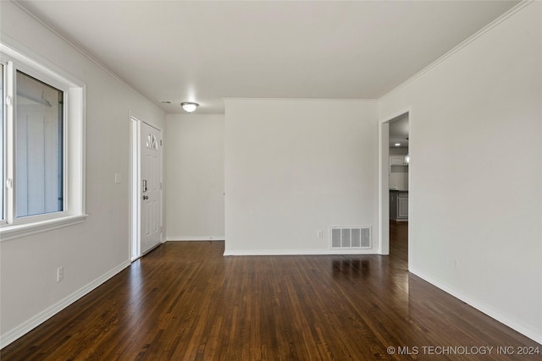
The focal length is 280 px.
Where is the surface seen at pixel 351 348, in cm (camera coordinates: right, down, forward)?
(58, 121, 202)

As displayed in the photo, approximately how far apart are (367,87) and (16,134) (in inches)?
158

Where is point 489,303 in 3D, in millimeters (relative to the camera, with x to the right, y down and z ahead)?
(1965, 1114, 2525)

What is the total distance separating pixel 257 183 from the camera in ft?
15.0

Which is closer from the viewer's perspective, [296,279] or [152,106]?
[296,279]

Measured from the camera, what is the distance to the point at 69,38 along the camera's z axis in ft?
8.79

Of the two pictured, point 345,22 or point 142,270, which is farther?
point 142,270

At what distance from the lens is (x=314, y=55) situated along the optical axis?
3.02 m

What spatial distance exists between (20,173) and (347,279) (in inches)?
136

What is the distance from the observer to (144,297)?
2916 mm

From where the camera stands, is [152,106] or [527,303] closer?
[527,303]

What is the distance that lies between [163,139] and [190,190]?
1133mm

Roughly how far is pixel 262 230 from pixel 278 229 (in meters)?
0.26

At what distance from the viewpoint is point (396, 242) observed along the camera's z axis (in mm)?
5609

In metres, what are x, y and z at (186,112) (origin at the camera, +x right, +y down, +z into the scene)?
(-1.63, -1.32, 5.41)

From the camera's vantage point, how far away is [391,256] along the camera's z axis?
454cm

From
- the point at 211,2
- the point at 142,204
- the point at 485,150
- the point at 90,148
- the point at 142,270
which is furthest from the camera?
the point at 142,204

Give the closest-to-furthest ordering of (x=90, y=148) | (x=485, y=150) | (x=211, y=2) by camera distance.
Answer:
(x=211, y=2) < (x=485, y=150) < (x=90, y=148)

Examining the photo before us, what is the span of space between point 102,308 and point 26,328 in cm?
56

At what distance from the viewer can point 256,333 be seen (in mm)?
2221

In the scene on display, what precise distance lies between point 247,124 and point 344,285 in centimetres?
280

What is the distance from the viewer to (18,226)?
2.21 meters

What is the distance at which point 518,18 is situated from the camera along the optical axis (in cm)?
224
